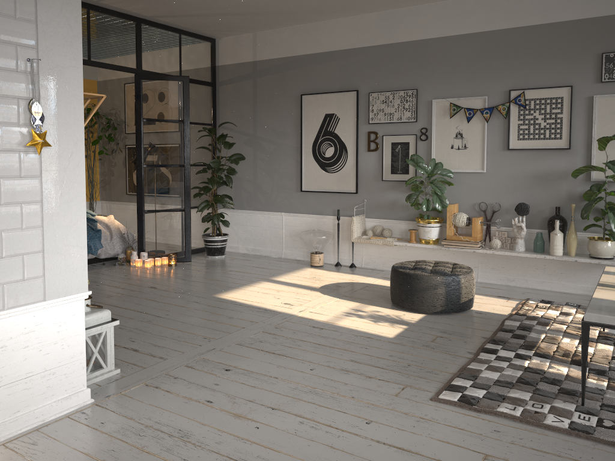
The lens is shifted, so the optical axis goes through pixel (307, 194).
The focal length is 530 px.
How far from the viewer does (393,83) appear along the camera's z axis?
6088 mm

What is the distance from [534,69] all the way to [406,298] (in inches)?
105

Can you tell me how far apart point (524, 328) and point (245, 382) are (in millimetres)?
2185

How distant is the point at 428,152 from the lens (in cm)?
590

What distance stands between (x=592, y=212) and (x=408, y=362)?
2.82 meters

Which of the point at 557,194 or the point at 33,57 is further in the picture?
the point at 557,194

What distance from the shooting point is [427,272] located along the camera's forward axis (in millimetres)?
4473

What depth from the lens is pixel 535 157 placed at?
17.4 feet

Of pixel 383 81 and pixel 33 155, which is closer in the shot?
pixel 33 155

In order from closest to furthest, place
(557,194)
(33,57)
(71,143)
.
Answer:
1. (33,57)
2. (71,143)
3. (557,194)

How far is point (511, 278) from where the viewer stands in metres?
5.47

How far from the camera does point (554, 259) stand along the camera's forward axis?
4.98 metres

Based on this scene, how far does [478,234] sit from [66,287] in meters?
4.03

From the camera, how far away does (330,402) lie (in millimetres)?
2812

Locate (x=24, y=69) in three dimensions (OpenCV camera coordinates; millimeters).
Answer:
(-1300, -571, 2439)

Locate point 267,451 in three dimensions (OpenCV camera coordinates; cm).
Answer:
(-18, 113, 234)

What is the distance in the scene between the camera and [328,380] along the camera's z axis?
10.1 feet

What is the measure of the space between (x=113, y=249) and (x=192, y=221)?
1.11 meters

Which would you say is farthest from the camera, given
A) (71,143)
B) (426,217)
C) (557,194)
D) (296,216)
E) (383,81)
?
(296,216)

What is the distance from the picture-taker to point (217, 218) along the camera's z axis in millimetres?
6844

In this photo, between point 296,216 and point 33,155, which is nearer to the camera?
point 33,155

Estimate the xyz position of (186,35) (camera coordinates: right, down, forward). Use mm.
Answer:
(-1603, -2101, 7040)

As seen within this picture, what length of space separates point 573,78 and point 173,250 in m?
4.82
